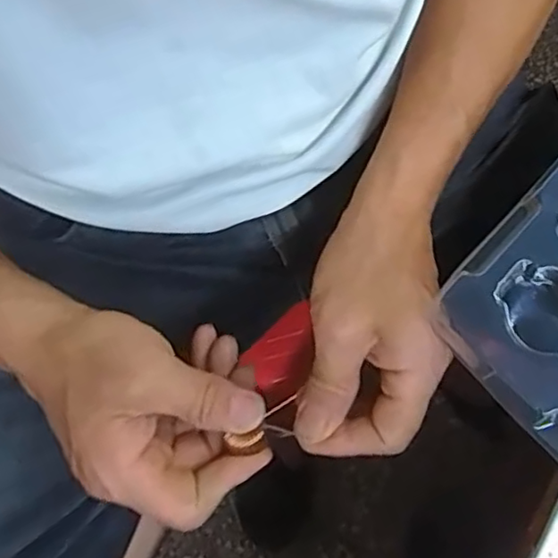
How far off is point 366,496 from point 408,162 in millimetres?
724

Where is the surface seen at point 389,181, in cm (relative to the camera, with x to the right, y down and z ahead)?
(5.7, -4.9, 29.2)

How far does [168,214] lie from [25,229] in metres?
0.122

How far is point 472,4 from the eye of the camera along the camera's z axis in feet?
0.980

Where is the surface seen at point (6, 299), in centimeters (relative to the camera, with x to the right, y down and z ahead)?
(-12.3, 0.7, 33.1)

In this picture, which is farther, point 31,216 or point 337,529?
point 337,529

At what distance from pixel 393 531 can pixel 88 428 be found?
2.293 feet

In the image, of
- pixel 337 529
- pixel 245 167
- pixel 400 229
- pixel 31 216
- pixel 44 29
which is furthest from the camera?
pixel 337 529

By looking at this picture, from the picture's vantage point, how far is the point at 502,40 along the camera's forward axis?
11.63 inches

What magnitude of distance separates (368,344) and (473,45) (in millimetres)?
167

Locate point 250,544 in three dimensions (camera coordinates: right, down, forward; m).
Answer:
(-0.022, 0.366, 0.922)

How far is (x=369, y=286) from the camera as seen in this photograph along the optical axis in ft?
0.926

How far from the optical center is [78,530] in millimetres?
423

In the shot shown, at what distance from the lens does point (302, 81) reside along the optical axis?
29.1cm

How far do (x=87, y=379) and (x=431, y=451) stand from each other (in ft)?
2.328

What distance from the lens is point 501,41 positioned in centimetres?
29.6

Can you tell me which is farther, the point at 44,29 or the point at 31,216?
the point at 31,216

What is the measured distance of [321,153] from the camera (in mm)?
321

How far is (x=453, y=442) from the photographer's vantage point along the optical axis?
2.931ft

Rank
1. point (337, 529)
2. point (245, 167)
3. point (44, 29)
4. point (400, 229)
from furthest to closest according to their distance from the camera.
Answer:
1. point (337, 529)
2. point (245, 167)
3. point (400, 229)
4. point (44, 29)

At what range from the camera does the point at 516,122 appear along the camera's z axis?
388mm

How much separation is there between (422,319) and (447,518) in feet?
2.265
